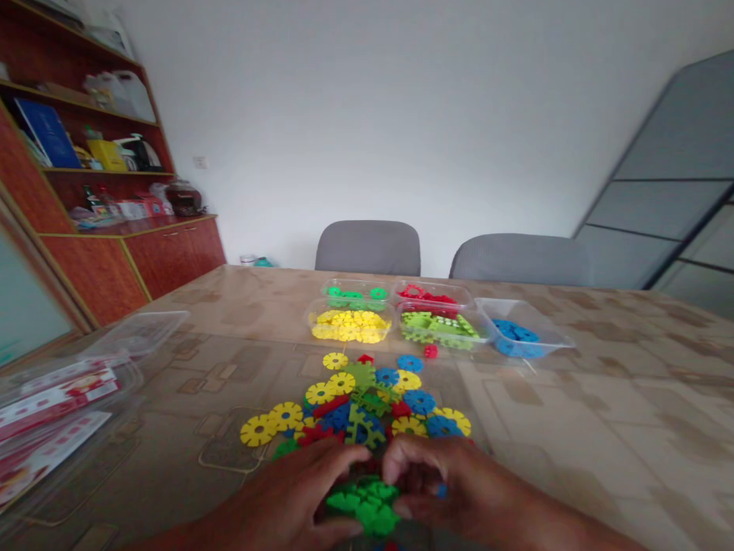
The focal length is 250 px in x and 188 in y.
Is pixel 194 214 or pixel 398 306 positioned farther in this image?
pixel 194 214

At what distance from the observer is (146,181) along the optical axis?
1.406m

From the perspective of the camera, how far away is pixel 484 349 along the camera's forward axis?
46.1 centimetres

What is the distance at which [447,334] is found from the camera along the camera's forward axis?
448 mm

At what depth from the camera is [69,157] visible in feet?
3.011

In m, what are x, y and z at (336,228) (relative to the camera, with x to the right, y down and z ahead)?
(-0.125, -0.250, 0.974)

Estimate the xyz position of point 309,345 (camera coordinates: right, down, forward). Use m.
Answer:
(-0.104, 0.163, 0.432)

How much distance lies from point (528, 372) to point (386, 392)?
0.235 m

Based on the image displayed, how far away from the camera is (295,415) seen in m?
0.300

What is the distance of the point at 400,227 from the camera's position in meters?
0.942

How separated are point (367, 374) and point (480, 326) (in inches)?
10.66

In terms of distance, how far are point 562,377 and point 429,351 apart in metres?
0.196

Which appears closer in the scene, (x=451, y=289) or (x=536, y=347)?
(x=536, y=347)

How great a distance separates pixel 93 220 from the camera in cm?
110.9

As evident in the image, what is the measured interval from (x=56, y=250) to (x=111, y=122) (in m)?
0.898

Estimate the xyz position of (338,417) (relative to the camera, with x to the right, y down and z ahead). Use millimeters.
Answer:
(-35, 226, 298)

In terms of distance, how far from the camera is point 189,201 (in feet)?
4.862

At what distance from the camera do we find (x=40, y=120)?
32.99 inches

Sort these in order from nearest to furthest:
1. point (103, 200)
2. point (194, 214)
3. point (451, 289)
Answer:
point (451, 289)
point (103, 200)
point (194, 214)

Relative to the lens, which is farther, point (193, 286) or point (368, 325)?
point (193, 286)

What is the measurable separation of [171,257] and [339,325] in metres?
1.382

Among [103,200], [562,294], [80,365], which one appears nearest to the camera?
[80,365]

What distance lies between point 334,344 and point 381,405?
0.502 ft
